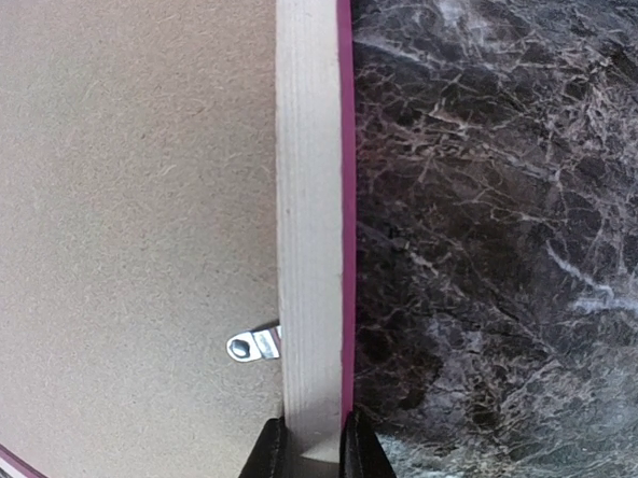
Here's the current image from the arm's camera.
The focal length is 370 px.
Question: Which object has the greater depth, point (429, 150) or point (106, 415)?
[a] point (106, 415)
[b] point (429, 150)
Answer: a

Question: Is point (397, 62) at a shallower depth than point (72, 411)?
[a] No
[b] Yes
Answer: b

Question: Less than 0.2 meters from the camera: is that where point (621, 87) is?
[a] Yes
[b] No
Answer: a

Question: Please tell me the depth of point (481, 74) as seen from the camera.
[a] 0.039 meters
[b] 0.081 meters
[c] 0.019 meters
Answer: b

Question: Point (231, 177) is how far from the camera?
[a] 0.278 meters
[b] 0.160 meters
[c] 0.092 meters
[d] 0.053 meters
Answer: c

